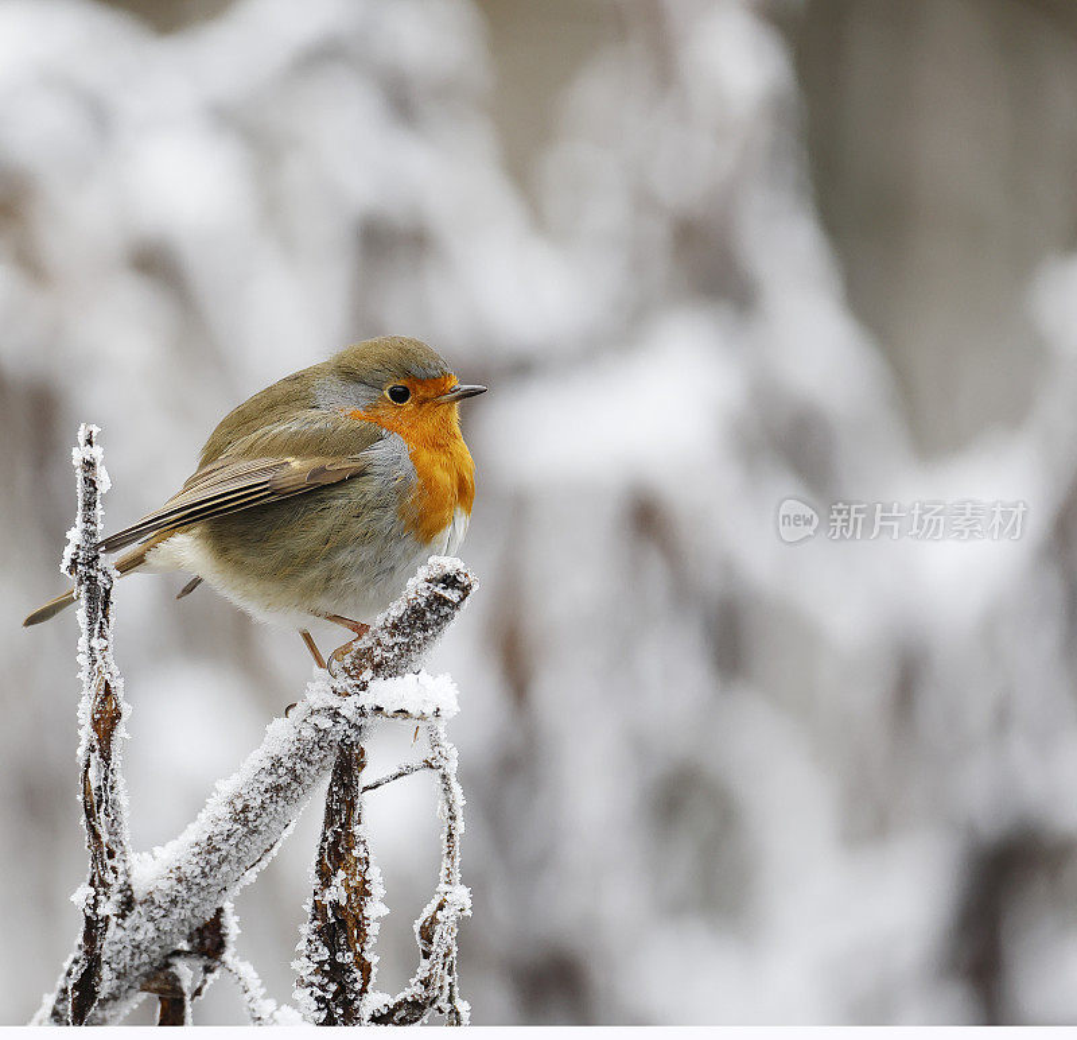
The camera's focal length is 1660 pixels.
Check whether the bare twig at [265, 795] measures more than 0.029 m from side to side.
Answer:
No.
How far is the bare twig at [265, 795] from me, looking through this camera in meters?
Answer:
About 0.398 m.
How wide does the hand have to open to take the bird in meters?
Answer:
About 0.069 m.
Looking at this photo, what's the depth of the snowy branch at [94, 740] in meters?
Answer:
About 0.381 m.
